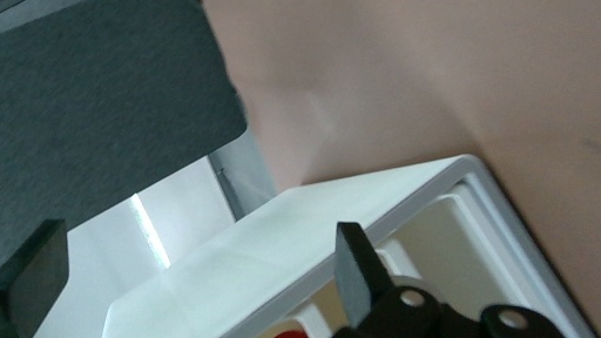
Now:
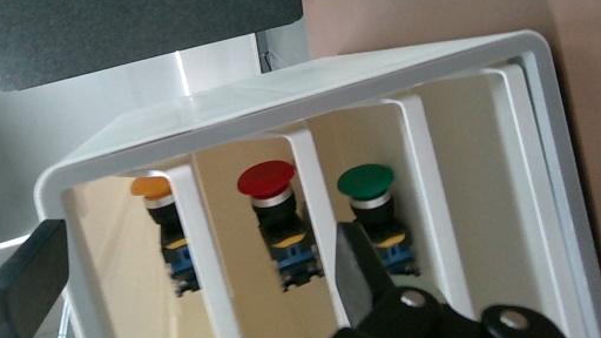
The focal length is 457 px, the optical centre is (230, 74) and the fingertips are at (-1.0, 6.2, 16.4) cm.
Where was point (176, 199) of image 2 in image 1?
out of view
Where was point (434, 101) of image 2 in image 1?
[410, 236]
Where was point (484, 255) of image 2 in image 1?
out of view
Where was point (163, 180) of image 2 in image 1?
out of view
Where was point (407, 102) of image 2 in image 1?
[389, 248]
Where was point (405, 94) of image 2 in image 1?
[385, 241]
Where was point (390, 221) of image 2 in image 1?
out of view
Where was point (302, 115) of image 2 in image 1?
[305, 293]
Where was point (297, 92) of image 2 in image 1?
[292, 267]
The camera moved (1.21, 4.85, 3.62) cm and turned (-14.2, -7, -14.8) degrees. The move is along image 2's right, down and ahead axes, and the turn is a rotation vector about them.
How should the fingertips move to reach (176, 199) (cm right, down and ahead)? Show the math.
In image 1: out of view, so can't triangulate
Depth by eye ≈ 23.0 cm
Right of the camera = (x − centre x) × depth / focal length = (176 − 230) × 23.0 / 457 = -2.7 cm
Down from the camera = (y − centre y) × depth / focal length = (199 − 74) × 23.0 / 457 = 6.3 cm
From the fingertips = (right, down, depth) − fingertips = (-2.7, 6.3, 23.0) − (-1.0, 6.2, 16.4) = (-1.7, 0.1, 6.6) cm
Between the fingers? no
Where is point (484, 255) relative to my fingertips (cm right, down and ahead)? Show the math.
In image 1: out of view, so can't triangulate
Depth by eye ≈ 31.5 cm
Right of the camera ≈ 17.7 cm
Down from the camera ≈ 12.6 cm
From the fingertips = (right, down, depth) − fingertips = (17.7, 12.6, 31.5) − (-1.0, 6.2, 16.4) = (18.7, 6.4, 15.1) cm
Between the fingers? no
